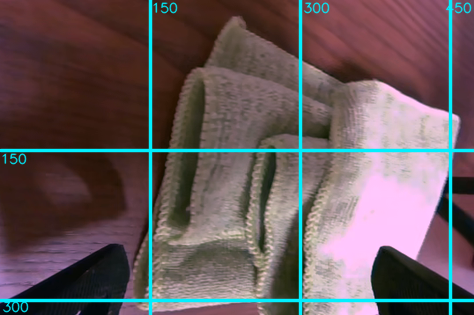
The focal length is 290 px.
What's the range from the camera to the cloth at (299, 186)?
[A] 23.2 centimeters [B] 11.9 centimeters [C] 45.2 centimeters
[B] 11.9 centimeters

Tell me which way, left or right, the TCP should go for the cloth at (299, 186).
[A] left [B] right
[B] right

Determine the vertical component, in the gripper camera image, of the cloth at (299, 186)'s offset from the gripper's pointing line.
1.0 centimeters up

